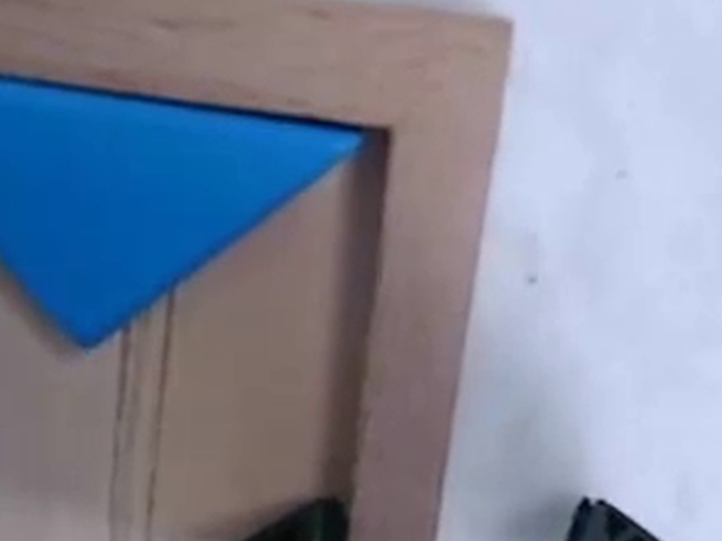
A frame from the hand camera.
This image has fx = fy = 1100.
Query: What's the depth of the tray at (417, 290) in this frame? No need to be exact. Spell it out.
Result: One hundred eight millimetres.
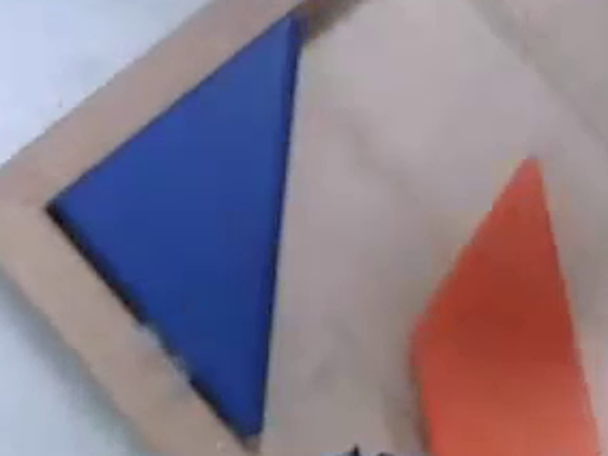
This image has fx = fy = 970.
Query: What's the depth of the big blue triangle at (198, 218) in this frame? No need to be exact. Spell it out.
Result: One hundred sixty millimetres.
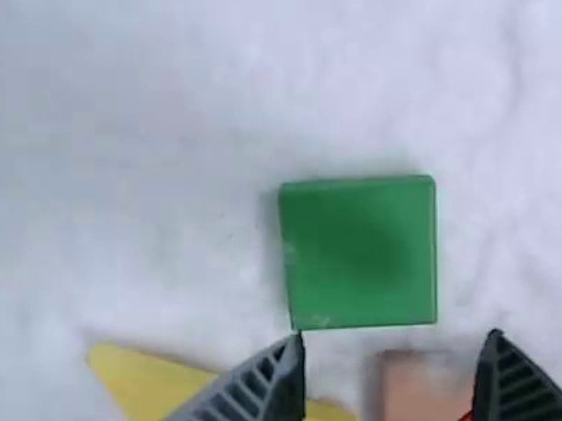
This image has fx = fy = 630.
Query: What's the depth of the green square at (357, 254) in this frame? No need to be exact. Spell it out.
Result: One hundred forty-six millimetres.
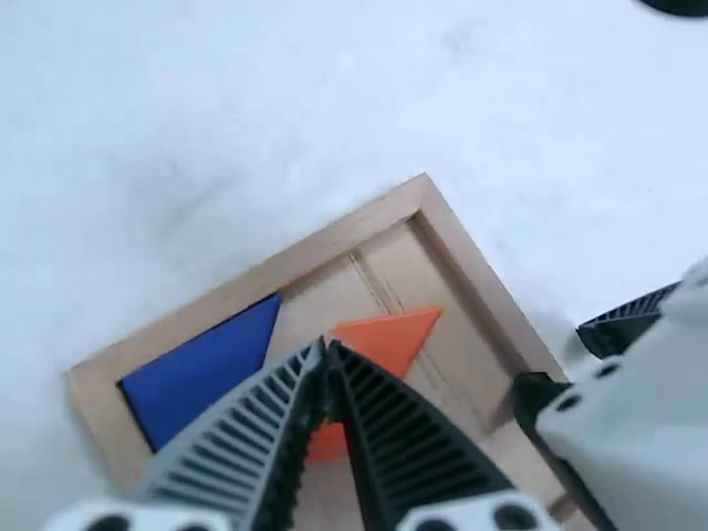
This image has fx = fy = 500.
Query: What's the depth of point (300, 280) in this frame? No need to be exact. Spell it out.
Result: One hundred sixty millimetres.
